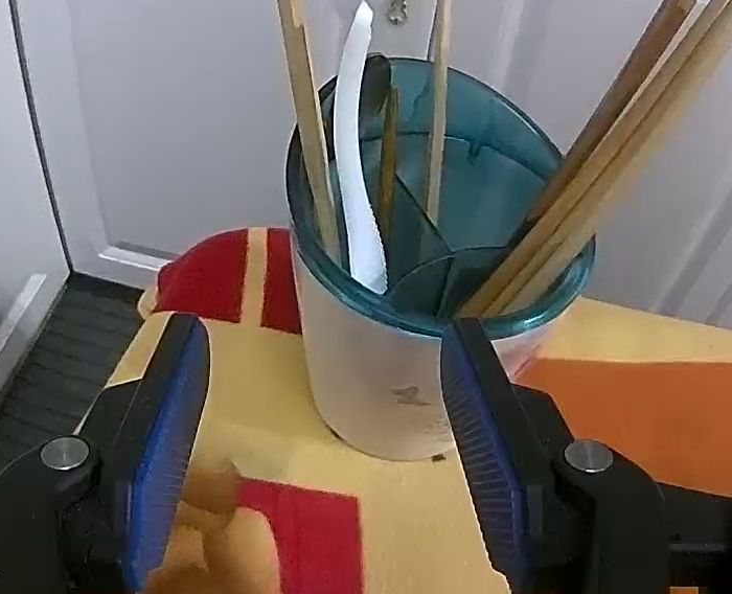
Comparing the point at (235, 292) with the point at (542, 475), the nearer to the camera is the point at (542, 475).
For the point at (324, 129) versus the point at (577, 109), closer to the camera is the point at (324, 129).
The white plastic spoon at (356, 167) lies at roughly 225 mm from the camera.
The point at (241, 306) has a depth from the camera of 347 mm.
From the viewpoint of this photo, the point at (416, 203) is 285 mm away.
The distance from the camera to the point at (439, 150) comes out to 273 mm.
